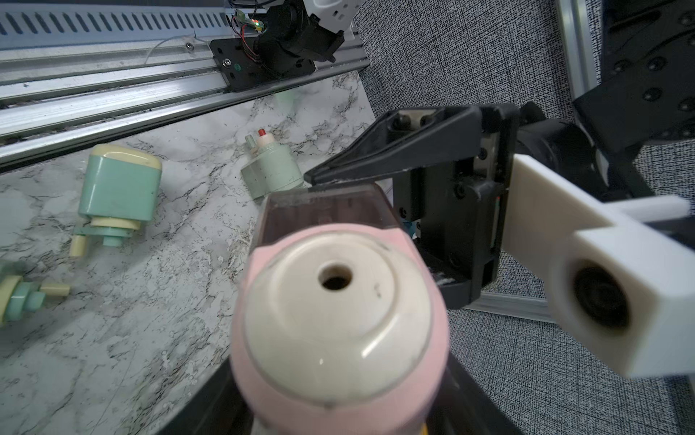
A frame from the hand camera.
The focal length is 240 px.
Given the gripper's current pointing direction, how far ahead of the fingertips is the pale green sharpener near 124,173? [centimetres] No need to be exact.
15
In the gripper's camera frame: up or down to point at the pale green sharpener near 124,173?
up
Would you say the pale green sharpener near 124,173 is left or right of the gripper?
left
